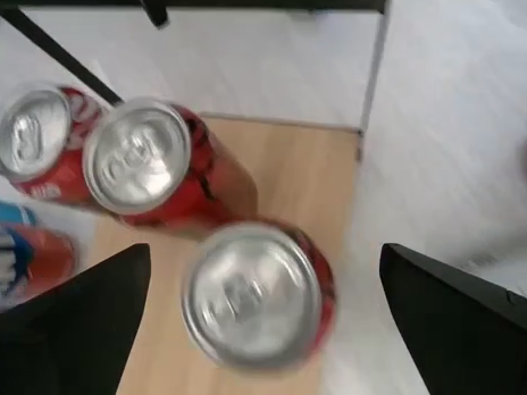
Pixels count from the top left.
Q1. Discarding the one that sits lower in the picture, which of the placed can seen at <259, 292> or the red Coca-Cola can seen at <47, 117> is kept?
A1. The red Coca-Cola can.

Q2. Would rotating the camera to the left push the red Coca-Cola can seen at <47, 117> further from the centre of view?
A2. No.

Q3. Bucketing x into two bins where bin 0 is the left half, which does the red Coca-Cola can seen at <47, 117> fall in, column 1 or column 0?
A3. Column 0.

